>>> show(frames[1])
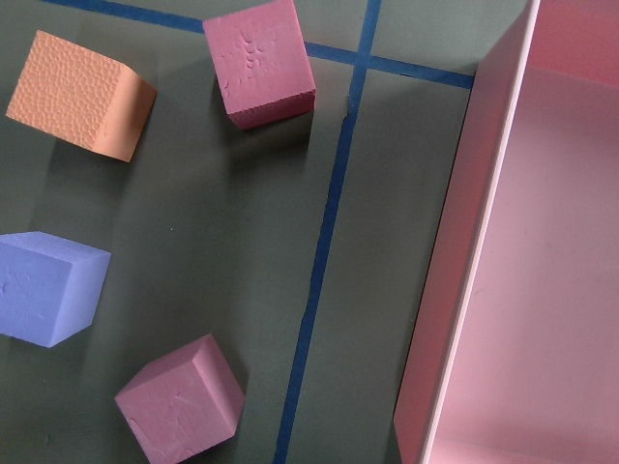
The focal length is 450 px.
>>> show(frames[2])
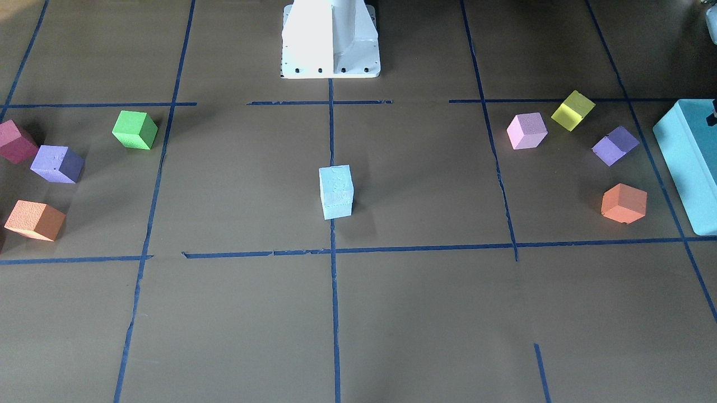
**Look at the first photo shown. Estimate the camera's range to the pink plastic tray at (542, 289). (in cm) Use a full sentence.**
The pink plastic tray at (542, 289) appears at a camera distance of 35.2cm.

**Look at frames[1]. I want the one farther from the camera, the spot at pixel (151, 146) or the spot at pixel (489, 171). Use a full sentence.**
Between the spot at pixel (489, 171) and the spot at pixel (151, 146), the one that lies farther from the camera is the spot at pixel (151, 146).

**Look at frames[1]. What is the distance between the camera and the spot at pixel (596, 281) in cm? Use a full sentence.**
The estimated depth of the spot at pixel (596, 281) from the camera is 35.2cm.

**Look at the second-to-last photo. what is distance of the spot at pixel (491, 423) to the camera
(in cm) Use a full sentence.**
Relative to the camera, the spot at pixel (491, 423) sits at a depth of 35.7cm.

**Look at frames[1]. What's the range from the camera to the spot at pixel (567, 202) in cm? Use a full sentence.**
Along the camera's viewing axis, the spot at pixel (567, 202) is 34.8cm out.

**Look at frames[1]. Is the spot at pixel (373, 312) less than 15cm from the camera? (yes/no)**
No.

